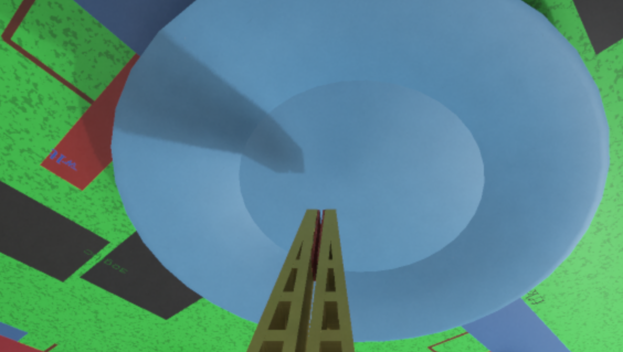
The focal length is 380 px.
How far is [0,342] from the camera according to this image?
25.7cm

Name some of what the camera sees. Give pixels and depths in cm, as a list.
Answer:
- plate (367, 131): 13.3 cm

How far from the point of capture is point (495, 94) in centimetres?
11.2

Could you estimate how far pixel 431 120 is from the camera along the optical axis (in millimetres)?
128

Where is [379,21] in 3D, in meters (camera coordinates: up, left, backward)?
(0.041, -0.019, -0.102)

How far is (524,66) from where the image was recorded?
0.333 feet

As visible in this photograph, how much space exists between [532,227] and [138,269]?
182 mm

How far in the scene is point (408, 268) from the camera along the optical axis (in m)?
0.174

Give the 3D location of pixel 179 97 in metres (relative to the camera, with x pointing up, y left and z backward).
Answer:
(0.023, 0.038, -0.122)

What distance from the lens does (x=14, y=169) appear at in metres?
0.168

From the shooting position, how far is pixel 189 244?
0.163 m

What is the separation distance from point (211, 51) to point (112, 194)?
3.56 inches

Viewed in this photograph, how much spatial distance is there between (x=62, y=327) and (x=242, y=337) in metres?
0.102

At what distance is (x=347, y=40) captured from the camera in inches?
4.28
